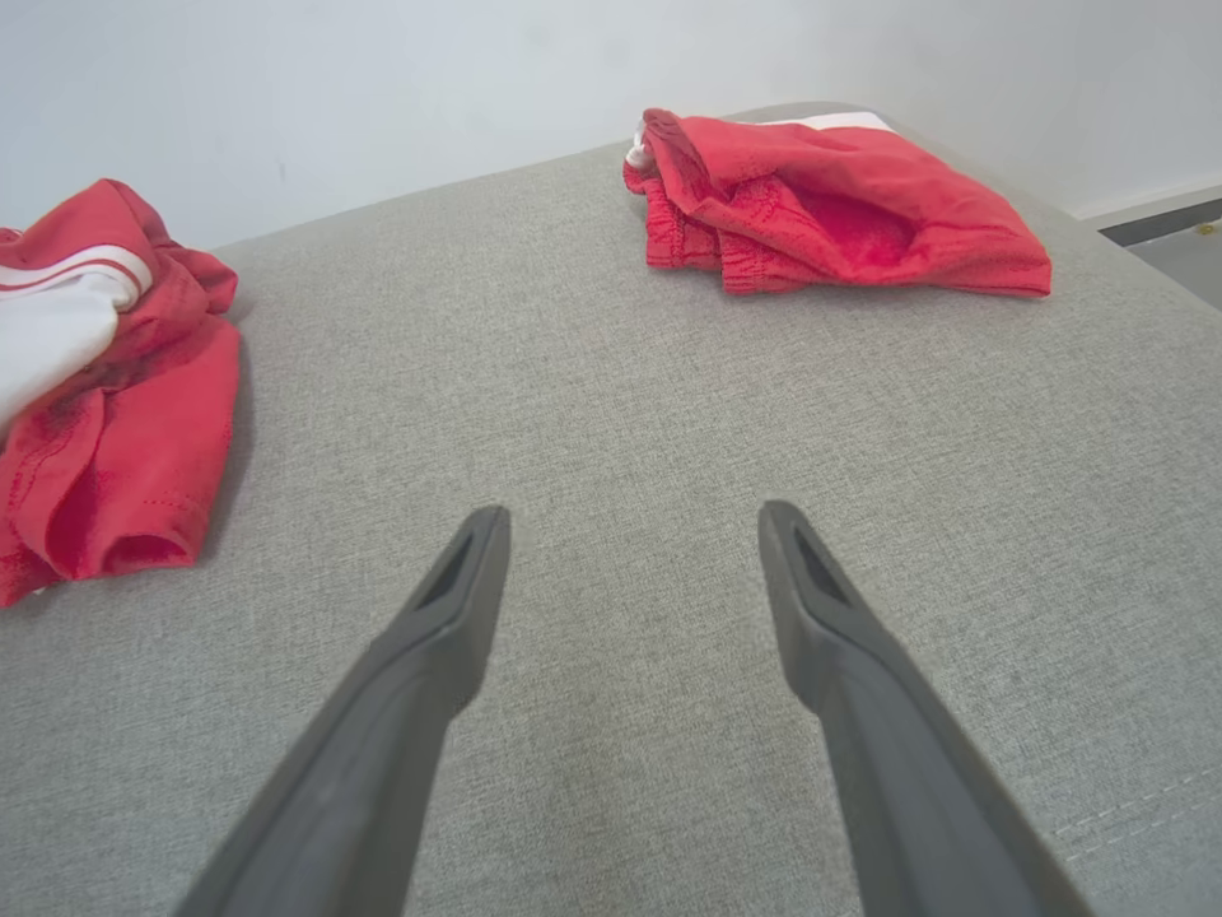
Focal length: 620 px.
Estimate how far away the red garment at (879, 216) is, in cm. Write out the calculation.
Real size ≈ 16.3 cm
Opposite edges: (648, 197), (1027, 229)
Size in the image = √((1027 - 648)² + (229 - 197)²) = 380 px
Distance from the camera = focal length · real size / size in the image = 620 · 16.3 / 380 = 26.6 cm
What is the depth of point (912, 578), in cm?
18.9
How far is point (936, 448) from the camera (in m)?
0.214
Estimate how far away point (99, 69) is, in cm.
45.4
